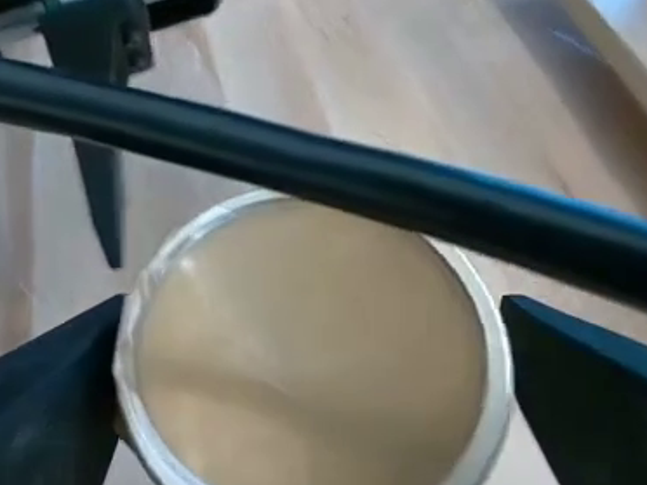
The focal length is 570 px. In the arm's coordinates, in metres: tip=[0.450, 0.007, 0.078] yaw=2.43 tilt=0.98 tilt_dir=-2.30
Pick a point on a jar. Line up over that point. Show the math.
Jar: pixel (310, 362)
Where the gripper would land: (323, 318)
Gap right in the picture ≈ -0.003 m
Gap up in the picture ≈ -0.013 m
Picture right, in the arm's axes = (cos(yaw), sin(yaw)) = (cos(2.43), sin(2.43)) = (-0.757, 0.653)
Picture up, in the arm's axes = (-sin(yaw), cos(yaw)) = (-0.653, -0.757)
Move = gap right × picture right + gap up × picture up = -0.003 × (-0.757, 0.653) + (-0.013) × (-0.653, -0.757) = (0.011, 0.008) m
Goal = tip + move = (0.450, 0.007) + (0.011, 0.008) = (0.461, 0.015) m
Distance to move = √(0.011² + 0.008²) = 0.014 m
Already lined up (within 0.02 m)? 0.014 < 0.02, so yes
